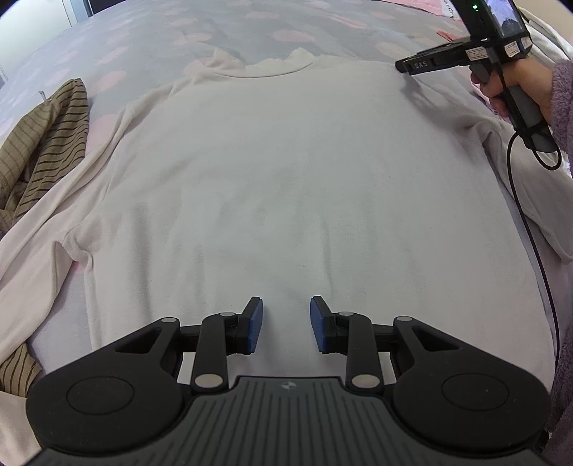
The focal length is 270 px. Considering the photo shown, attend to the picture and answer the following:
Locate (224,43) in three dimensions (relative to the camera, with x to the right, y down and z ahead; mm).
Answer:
(-108, -335, 357)

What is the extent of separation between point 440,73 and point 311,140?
33.2 cm

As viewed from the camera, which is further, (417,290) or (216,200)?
(216,200)

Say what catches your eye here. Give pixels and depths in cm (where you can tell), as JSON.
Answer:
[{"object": "white long-sleeved shirt", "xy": [286, 172], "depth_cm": 23.5}, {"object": "brown striped garment", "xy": [46, 142]}]

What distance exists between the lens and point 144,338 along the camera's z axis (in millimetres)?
81

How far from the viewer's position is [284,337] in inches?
6.99

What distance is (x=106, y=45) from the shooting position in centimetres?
40.6

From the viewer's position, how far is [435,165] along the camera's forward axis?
0.251 metres

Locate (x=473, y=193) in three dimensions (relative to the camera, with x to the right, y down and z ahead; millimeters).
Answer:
(203, -51, 239)

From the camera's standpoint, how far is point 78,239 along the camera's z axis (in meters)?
0.182

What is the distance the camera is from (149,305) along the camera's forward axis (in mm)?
182

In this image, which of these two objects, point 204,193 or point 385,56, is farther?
point 385,56

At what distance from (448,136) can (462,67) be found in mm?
303

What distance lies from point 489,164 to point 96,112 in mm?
539

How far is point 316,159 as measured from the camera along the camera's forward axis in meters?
0.243

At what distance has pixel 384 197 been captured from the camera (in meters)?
0.229

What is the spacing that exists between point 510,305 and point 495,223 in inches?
3.51

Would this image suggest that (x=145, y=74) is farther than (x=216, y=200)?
Yes
